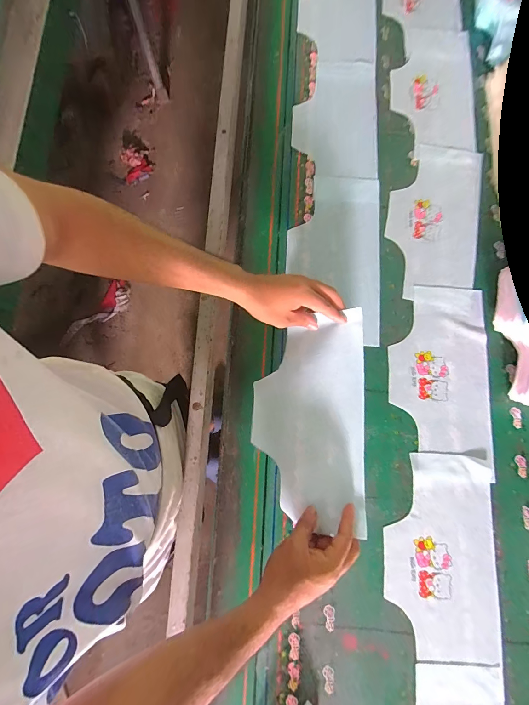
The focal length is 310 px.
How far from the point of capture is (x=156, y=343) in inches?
59.08

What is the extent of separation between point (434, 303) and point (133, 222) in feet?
1.65

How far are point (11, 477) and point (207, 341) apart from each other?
0.38m

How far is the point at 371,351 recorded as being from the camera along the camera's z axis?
0.54 m

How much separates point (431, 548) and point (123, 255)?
0.61 meters

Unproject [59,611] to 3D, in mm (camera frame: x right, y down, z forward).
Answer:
(-151, 190, 227)

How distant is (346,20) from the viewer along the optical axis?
75.8 centimetres

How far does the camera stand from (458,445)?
50.8 cm

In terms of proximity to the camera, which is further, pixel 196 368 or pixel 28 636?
pixel 196 368

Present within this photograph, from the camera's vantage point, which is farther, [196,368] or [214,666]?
[196,368]

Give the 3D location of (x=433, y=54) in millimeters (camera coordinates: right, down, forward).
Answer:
(379, -671, 698)

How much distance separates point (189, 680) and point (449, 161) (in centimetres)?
89.5

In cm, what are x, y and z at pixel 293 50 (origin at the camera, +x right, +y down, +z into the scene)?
(6.4, -67.2, 68.9)

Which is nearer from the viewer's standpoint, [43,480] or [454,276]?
[43,480]

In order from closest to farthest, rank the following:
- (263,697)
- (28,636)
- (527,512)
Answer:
(28,636), (263,697), (527,512)

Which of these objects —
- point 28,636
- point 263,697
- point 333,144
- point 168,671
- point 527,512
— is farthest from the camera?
point 333,144

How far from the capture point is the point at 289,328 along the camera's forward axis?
1.636 ft

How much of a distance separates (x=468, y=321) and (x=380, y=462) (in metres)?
0.30

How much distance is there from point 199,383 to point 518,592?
0.59 m

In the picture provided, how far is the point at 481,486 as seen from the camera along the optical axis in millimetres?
491

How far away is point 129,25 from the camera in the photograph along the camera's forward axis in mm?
1924

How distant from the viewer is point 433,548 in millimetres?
478

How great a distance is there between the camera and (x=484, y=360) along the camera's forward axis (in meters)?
0.54
